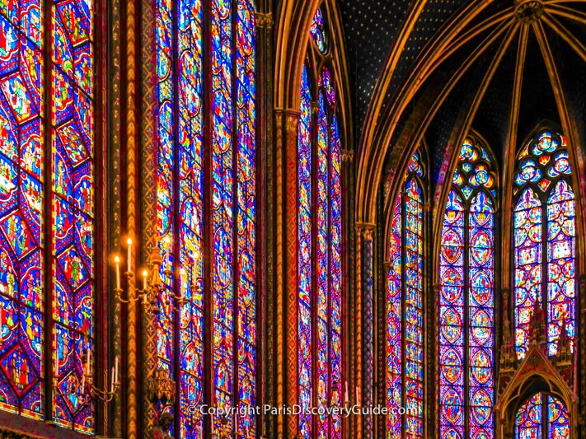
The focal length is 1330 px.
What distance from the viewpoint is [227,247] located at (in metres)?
21.5

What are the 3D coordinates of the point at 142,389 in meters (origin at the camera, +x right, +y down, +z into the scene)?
(-1.90, 2.16, 16.94)

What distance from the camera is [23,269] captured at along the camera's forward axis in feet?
48.1

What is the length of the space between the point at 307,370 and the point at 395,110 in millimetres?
7741

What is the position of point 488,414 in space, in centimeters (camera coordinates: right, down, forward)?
(505, 505, 3446)

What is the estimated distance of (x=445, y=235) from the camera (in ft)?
117

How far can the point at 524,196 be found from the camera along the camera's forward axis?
35.6 meters

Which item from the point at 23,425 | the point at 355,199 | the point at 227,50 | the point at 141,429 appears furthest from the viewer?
the point at 355,199

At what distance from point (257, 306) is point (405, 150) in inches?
431

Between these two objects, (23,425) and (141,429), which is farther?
(141,429)

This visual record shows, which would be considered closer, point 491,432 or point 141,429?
point 141,429

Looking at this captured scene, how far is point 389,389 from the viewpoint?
32.4m

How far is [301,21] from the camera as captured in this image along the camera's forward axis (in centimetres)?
2492

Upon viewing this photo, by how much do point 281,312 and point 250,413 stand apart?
6.96 feet

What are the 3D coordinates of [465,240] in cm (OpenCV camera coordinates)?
(461, 57, 3569)

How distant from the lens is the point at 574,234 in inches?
1348

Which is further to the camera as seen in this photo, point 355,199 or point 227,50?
point 355,199

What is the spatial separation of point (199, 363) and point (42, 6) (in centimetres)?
638

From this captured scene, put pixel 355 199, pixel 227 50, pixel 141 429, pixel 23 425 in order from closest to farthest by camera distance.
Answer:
1. pixel 23 425
2. pixel 141 429
3. pixel 227 50
4. pixel 355 199

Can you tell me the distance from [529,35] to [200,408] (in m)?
16.5

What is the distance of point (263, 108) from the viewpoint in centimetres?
2404

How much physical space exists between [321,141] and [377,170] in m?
2.98

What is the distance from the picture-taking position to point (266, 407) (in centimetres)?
2294
